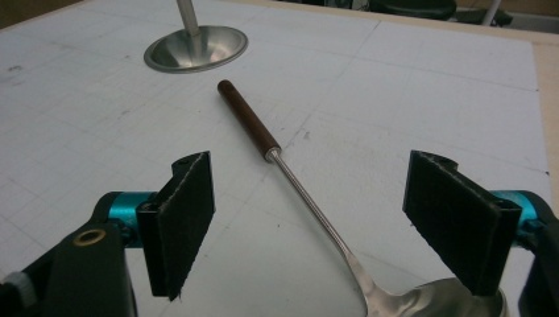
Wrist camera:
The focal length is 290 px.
What distance separates the ladle located at (311, 205) from the camera? Give it in centimeters. Roughly is fine. Answer in a sentence.
The camera is 20 centimeters from the ladle located at (311, 205).
I want to know how far the ladle located at (311, 205) is from the surface at (245, 223). Give it in centimeters. Roughly is fine. Tell me briefly.
Straight line: 5 centimeters.
From where the camera stands, is the surface at (365, 126) or the surface at (255, 82) closer? Answer in a sentence.
It looks like the surface at (365, 126) is nearer.
When you look at this picture and think about how far things are from the camera, which would you say is nearer, the surface at (208, 241) or the surface at (380, 169)? Answer in a sentence.
The surface at (208, 241) is closer.
what depth is the surface at (121, 160) at
Give it in centimeters. Roughly is fine. Tell me briefly.
Around 25 centimeters.
how far the surface at (380, 169) from the surface at (208, 241)
Give it in centimeters. Roughly is fine. Tell me briefly.
14 centimeters
